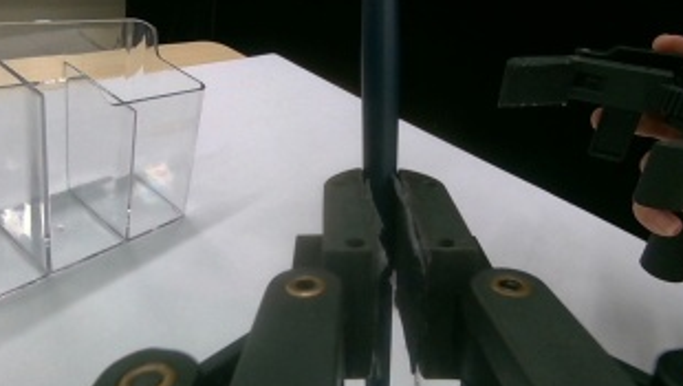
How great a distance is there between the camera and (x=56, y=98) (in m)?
0.17

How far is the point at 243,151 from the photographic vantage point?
372mm

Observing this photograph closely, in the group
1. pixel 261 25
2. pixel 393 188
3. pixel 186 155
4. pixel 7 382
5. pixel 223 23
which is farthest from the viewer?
pixel 223 23

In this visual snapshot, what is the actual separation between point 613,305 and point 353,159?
0.22 metres

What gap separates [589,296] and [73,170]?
33.4 cm

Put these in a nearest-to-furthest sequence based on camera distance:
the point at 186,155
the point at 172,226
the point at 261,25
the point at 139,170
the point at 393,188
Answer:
the point at 393,188 → the point at 139,170 → the point at 186,155 → the point at 172,226 → the point at 261,25

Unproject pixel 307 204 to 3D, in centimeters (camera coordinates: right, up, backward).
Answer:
(-2.4, -0.8, -33.6)

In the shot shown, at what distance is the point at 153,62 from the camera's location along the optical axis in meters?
0.26

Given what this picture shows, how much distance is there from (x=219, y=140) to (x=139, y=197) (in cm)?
14.2

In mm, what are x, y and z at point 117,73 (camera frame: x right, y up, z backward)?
(-120, 64, -251)

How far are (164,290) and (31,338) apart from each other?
59 mm

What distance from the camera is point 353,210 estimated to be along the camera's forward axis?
7.9 cm

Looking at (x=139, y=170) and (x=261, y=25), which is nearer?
(x=139, y=170)

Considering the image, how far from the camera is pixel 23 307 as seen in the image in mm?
205

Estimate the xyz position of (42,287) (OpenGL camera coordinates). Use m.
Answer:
(-0.137, -0.043, -0.216)

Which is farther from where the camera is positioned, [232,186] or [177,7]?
[177,7]

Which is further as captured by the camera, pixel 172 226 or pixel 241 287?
pixel 172 226

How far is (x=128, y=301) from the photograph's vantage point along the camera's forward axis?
0.23 metres

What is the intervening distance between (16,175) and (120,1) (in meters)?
1.74

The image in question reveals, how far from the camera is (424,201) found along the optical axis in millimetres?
82

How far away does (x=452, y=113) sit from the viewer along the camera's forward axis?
3.210ft

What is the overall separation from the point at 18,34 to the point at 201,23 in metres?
1.30

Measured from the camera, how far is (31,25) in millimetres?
208
